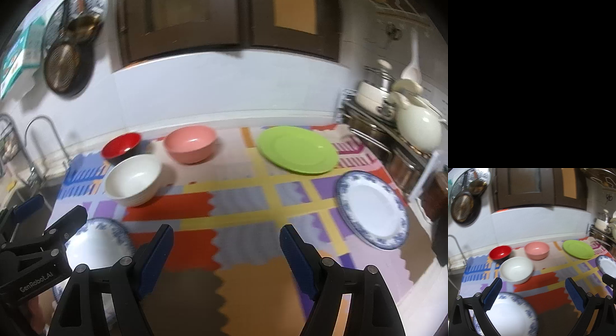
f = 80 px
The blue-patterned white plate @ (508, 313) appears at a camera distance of 183 millimetres.
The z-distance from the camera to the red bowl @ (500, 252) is 410 millimetres.
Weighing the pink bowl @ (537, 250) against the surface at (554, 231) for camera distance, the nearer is the pink bowl @ (537, 250).
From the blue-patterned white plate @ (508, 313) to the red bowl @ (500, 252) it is 311 millimetres.
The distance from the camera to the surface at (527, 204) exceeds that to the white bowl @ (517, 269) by 67 millimetres.
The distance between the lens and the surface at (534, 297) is 235 millimetres.
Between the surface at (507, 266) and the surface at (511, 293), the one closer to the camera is the surface at (511, 293).
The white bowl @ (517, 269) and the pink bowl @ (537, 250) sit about 161 millimetres from each other.
